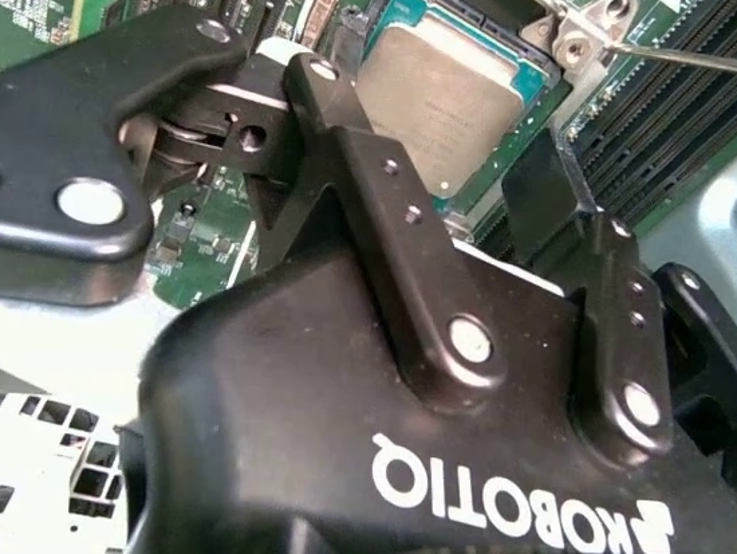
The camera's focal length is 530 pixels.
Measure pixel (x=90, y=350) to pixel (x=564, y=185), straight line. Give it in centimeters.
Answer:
Around 11.7 cm, point to point.
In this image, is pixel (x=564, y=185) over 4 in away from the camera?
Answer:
yes
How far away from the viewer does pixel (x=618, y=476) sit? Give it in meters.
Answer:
Looks like 0.079 m.
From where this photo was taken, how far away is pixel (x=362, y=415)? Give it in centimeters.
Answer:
That's 6.7 cm.
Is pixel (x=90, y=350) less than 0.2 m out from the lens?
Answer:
yes
